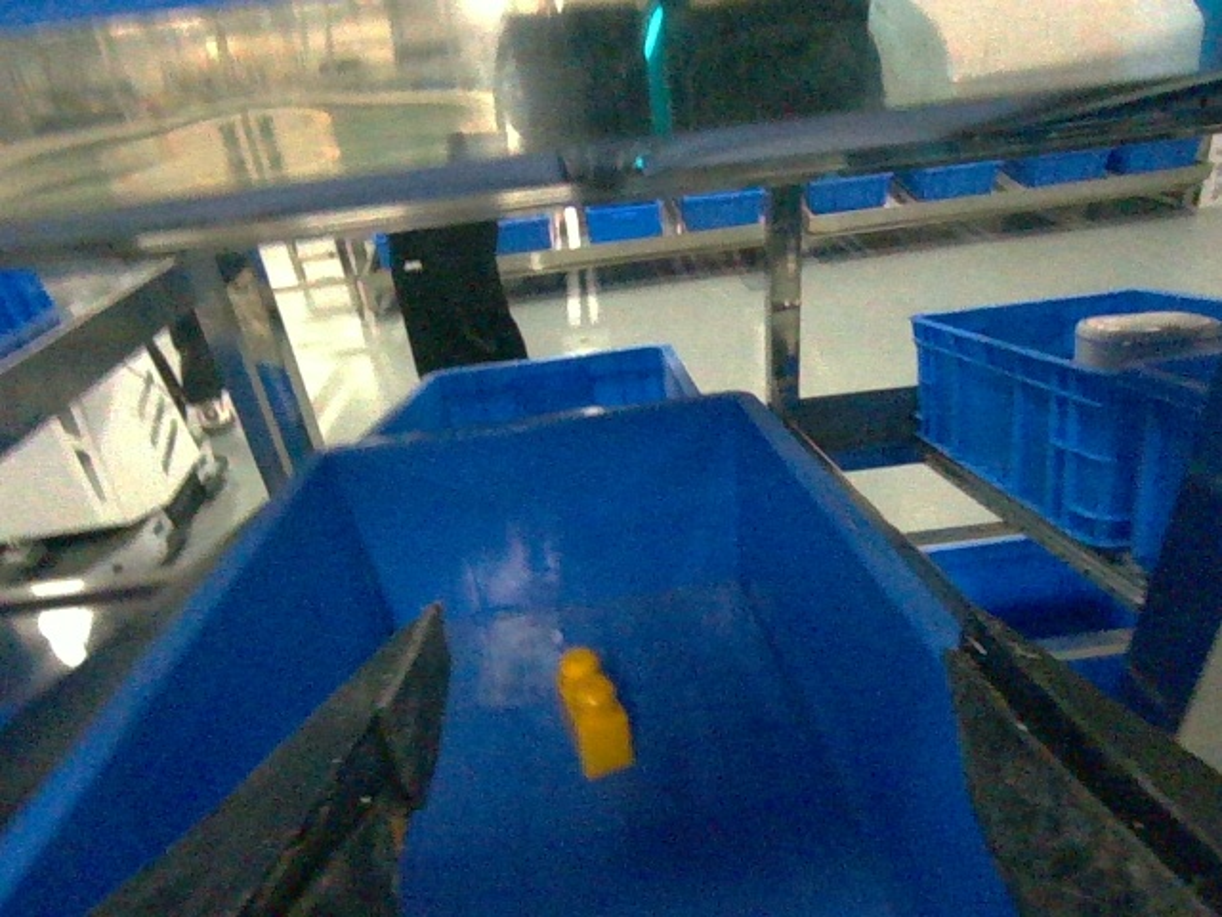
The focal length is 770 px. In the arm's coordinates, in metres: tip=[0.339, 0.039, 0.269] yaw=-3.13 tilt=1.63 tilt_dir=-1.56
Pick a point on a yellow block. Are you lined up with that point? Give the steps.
Yellow block: at (594, 713)
Where the gripper would land if lowered vertically: below the image
Gap right in the image ~ -0.057 m
Gap up in the image ~ 0.268 m
Image right, in the arm's axes = (cos(yaw), sin(yaw)) = (cos(-3.13), sin(-3.13)) = (-1.000, -0.012)
Image up, in the arm's axes = (-sin(yaw), cos(yaw)) = (0.012, -1.000)
Move = gap right * image right + gap up * image up = -0.057 * (-1.000, -0.012) + 0.268 * (0.012, -1.000) = (0.060, -0.267) m
Goal = tip + move = (0.339, 0.039) + (0.060, -0.267) = (0.399, -0.228) m
Distance to move = sqrt(0.060**2 + (-0.267)**2) = 0.274 m
Lined up (within 0.02 m)? 0.274 >= 0.02, so no
